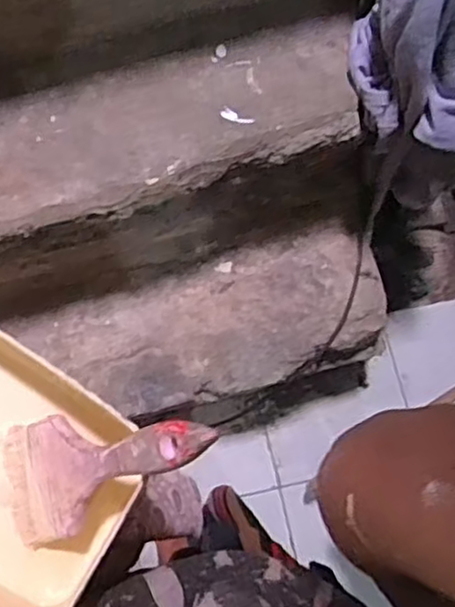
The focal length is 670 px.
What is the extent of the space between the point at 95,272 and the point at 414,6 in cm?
67.2

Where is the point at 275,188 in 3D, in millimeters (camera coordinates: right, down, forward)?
(83, -200, 1165)

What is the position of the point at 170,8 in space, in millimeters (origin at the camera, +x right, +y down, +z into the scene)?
(-77, -399, 880)

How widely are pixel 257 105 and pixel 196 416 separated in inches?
26.60

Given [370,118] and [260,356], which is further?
[260,356]

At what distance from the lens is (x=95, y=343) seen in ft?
3.719

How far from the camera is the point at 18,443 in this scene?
44.3 cm

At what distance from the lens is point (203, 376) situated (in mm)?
1134

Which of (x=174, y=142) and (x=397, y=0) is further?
(x=174, y=142)

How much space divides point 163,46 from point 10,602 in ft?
2.463

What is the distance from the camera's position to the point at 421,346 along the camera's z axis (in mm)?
1591

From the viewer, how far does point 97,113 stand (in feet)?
2.950

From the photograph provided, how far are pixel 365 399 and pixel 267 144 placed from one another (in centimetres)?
72.0

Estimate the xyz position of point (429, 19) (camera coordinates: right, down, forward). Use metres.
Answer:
(0.228, -0.322, 0.763)

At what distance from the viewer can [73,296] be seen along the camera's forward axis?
47.08 inches

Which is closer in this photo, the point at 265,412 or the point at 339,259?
the point at 339,259

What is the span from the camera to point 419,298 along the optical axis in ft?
5.149

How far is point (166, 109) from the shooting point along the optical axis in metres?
0.907

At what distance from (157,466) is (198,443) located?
0.033 m

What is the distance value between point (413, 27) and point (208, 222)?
489 millimetres

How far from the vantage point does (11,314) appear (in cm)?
115.6

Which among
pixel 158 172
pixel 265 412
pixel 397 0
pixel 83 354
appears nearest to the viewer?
pixel 397 0

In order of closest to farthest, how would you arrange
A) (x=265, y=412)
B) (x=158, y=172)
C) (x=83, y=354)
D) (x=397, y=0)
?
(x=397, y=0)
(x=158, y=172)
(x=83, y=354)
(x=265, y=412)
